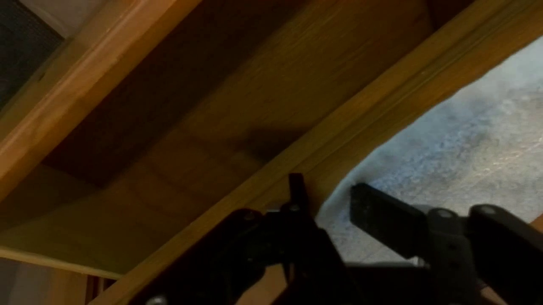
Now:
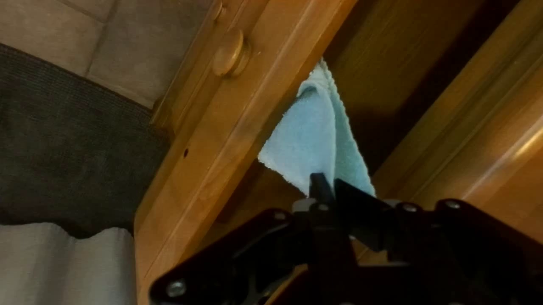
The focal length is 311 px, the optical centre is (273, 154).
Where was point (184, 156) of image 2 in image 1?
[39, 80]
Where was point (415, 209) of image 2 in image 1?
on the gripper
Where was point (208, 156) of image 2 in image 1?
[55, 82]
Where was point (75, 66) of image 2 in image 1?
out of view
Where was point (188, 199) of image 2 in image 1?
[15, 129]
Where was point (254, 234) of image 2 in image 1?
on the gripper
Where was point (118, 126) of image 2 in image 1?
[31, 57]
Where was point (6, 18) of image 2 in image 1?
out of view
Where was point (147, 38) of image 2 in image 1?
out of view
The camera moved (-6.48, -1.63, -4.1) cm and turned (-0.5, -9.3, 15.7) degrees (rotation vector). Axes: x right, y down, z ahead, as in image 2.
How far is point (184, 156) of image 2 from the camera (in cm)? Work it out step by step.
In image 1: (39, 80)
Lens distortion: small
Without the rotation = (39, 80) rotated by (0.5, 9.3, -15.7) degrees = (99, 138)
Parallax in x = 99 - 184 = -85 px
Pixels from centre = 99 - 273 = -174 px
Depth = (focal length * move right - pixels from centre * move ahead) / parallax = (311 * (-6.48) - (-174) * (-4.1)) / (-85) = (-2015.28 - 713.4) / (-85) = -2728.68 / (-85) = 32.1 cm
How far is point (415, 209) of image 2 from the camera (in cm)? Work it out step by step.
In image 1: it moves with the camera, so can't triangulate
Estimated depth ≈ 12.5 cm
